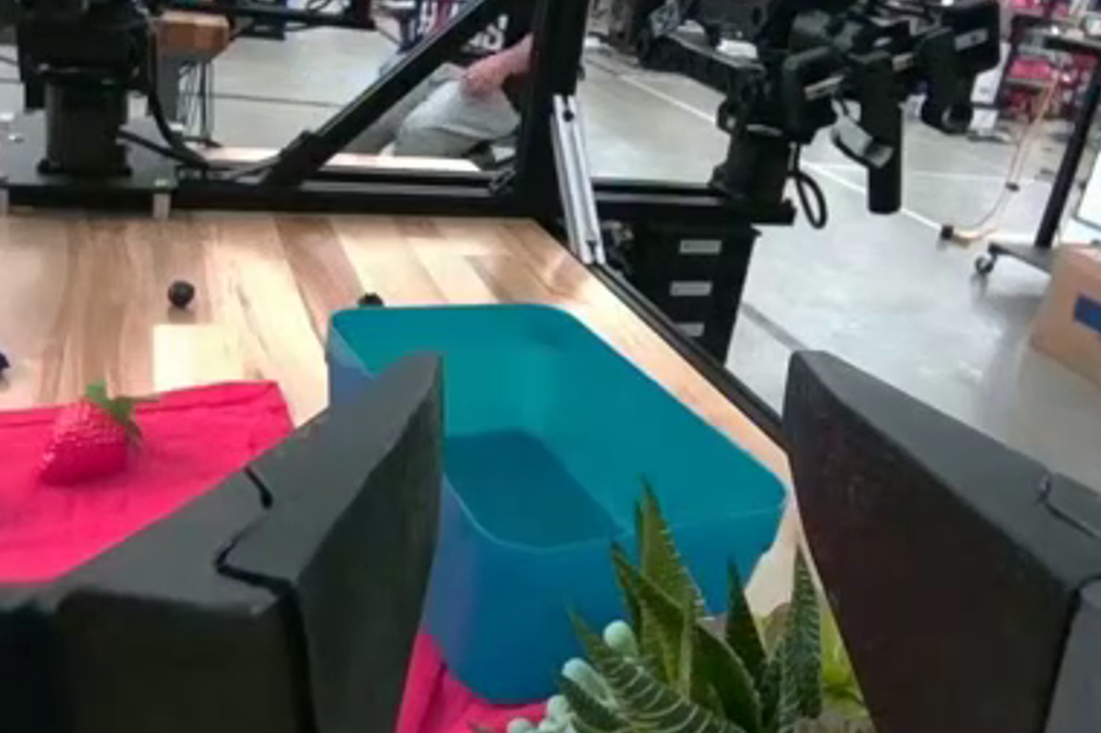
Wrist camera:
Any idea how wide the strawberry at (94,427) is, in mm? 33 mm
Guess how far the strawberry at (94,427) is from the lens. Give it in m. 0.394 m
